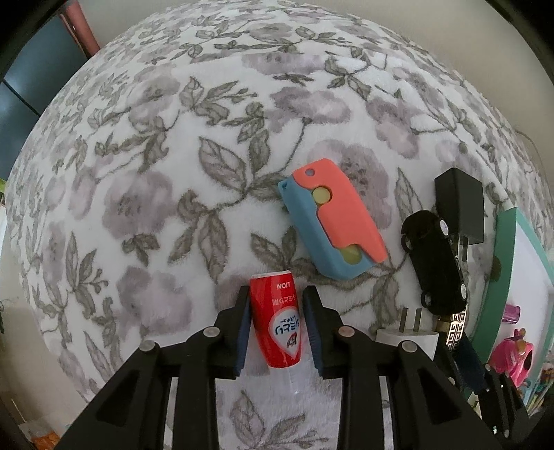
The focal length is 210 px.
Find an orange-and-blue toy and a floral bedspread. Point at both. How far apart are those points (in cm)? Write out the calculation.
Orange-and-blue toy: pixel (331, 219), depth ≈ 11.4 cm
Floral bedspread: pixel (145, 205), depth ≈ 13.7 cm
Offset across the image ≈ 13.0 cm
Depth offset = 13.7 - 11.4 = 2.3 cm
Total distance = sqrt(offset across the image^2 + depth offset^2) = sqrt(13.0^2 + 2.3^2) = 13.2 cm
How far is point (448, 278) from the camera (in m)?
0.100
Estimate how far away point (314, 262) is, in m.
0.119
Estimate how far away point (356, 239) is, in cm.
11.2
